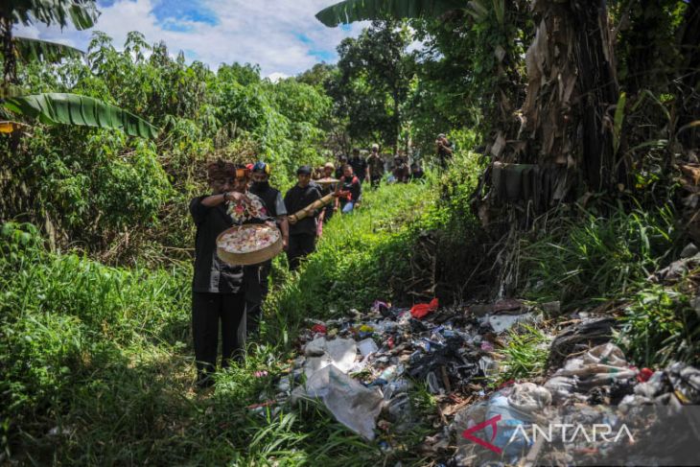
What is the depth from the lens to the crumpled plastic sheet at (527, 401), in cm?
288.9
